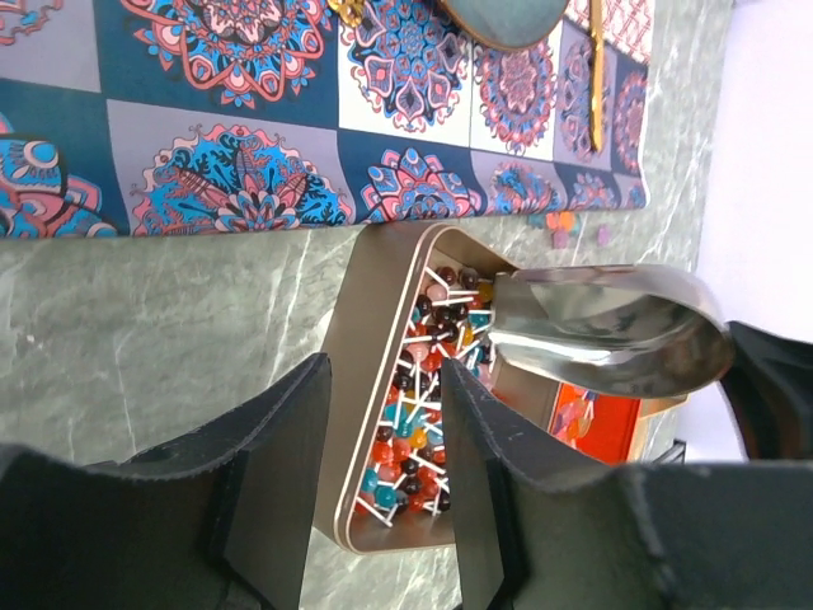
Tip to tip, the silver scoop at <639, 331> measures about 14.8 cm.
